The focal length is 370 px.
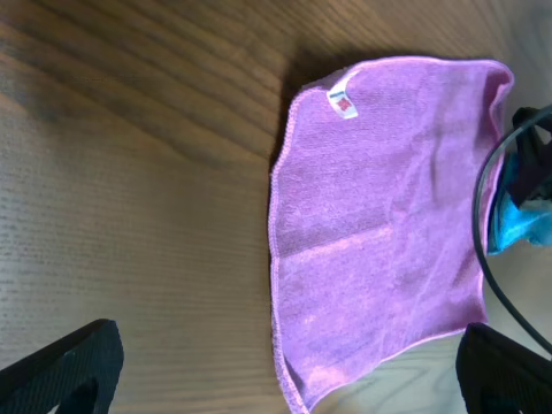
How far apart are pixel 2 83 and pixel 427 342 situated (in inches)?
18.77

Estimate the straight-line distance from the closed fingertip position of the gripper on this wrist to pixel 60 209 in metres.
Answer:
0.143

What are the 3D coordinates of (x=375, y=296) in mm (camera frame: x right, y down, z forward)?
(97, 87, 361)

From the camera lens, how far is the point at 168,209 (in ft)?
0.708

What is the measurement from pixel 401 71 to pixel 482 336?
25.0 cm

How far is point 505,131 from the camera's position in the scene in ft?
1.367

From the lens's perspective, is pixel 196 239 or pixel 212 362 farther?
pixel 212 362

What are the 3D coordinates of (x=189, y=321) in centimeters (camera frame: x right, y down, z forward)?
(-5.7, 7.5, 24.6)

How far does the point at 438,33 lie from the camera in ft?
0.994

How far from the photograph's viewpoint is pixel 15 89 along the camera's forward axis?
0.161 metres

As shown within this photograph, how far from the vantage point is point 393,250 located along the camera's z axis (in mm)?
356

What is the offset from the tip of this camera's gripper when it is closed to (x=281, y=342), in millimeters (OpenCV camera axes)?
(3, 74, 202)

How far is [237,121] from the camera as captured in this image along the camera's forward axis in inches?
8.83

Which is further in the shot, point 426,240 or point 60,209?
point 426,240

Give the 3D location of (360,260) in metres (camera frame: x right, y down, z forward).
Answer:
(0.076, 0.048, 0.332)

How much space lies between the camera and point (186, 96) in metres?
0.203

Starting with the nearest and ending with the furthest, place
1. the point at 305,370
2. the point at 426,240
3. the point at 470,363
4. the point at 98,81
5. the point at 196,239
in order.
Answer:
the point at 470,363
the point at 98,81
the point at 196,239
the point at 305,370
the point at 426,240

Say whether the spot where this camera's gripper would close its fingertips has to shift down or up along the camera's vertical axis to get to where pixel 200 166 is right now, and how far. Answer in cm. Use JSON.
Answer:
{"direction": "up", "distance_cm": 5.8}

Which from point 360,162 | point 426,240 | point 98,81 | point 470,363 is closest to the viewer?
point 470,363

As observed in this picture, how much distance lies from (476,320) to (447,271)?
3.61 inches

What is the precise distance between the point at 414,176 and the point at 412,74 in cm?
9.3

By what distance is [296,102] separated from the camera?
9.36 inches

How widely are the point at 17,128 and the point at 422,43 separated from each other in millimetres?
282

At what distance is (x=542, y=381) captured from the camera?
6.4 cm

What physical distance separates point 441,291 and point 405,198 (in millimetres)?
162

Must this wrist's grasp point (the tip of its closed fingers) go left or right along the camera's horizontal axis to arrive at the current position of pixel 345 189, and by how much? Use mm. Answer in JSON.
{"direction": "right", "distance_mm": 53}

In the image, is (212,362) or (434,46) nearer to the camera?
(212,362)
